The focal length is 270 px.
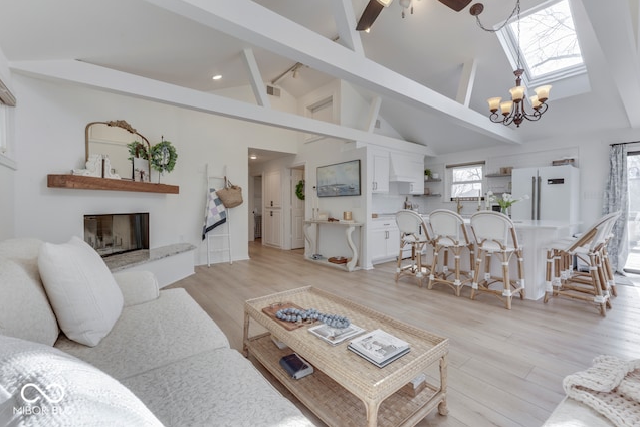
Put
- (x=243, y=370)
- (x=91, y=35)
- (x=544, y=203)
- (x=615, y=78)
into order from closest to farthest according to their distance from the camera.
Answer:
(x=243, y=370), (x=91, y=35), (x=615, y=78), (x=544, y=203)

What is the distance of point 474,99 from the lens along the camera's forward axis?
4.63m

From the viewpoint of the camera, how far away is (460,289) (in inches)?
135

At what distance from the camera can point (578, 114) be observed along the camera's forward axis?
424 centimetres

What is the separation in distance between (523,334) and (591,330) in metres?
0.63

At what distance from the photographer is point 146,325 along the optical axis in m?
1.45

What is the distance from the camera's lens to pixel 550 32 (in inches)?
138

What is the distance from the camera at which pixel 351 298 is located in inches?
125

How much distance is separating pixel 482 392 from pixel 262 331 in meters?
1.61

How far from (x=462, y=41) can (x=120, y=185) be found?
15.9ft

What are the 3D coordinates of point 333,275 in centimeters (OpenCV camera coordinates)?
(20, 98, 429)

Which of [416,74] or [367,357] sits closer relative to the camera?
[367,357]

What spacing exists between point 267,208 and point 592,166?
21.6 ft

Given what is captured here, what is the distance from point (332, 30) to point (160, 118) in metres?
2.98

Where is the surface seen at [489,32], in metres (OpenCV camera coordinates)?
(2.14, -2.28, 3.47)

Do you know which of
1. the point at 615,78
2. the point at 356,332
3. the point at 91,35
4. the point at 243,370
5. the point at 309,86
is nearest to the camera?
the point at 243,370

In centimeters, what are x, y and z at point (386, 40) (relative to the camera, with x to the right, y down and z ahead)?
(101, -263, 418)

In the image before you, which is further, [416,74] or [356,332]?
[416,74]

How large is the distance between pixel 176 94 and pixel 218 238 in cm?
291

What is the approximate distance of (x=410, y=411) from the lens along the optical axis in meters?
1.29

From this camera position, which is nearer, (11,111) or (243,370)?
(243,370)

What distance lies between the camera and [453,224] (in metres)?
3.34

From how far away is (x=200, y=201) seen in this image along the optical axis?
4.96 m
